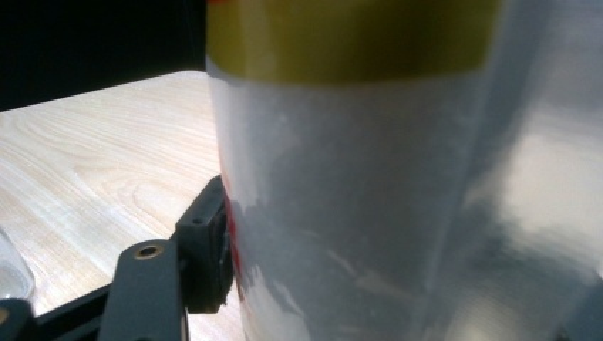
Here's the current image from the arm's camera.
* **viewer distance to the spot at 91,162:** 0.303 m
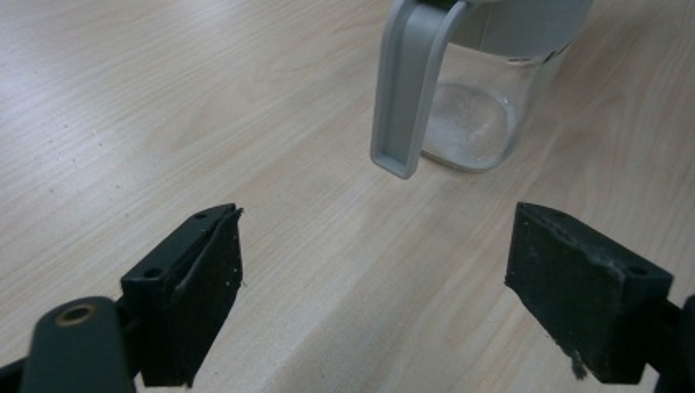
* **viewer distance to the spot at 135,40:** 0.285 m
